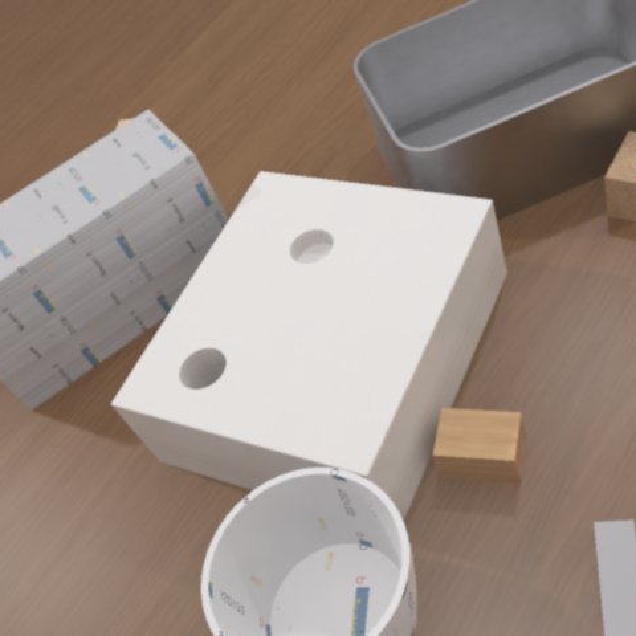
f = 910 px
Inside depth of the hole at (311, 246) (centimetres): 1.4
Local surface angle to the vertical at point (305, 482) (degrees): 6
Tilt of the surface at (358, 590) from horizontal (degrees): 0
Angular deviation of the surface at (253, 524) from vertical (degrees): 7
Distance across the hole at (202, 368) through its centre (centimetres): 3.0
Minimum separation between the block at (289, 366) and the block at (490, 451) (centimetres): 0.5
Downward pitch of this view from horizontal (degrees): 48
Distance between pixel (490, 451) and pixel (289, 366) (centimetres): 12.5
